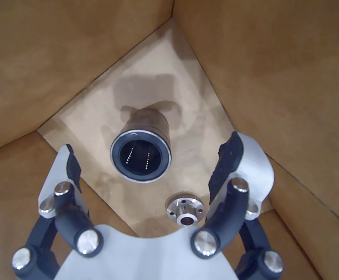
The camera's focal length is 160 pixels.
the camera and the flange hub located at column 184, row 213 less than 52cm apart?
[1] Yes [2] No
[1] Yes
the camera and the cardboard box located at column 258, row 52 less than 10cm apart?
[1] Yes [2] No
[1] Yes
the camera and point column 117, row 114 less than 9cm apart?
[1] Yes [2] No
[2] No
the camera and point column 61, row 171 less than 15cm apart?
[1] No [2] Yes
[2] Yes
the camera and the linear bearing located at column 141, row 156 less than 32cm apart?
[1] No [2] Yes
[2] Yes
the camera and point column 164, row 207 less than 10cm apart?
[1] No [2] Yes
[1] No
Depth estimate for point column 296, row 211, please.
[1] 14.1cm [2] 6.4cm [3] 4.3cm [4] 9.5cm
[1] 14.1cm
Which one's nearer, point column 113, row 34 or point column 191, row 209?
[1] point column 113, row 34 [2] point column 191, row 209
[1] point column 113, row 34
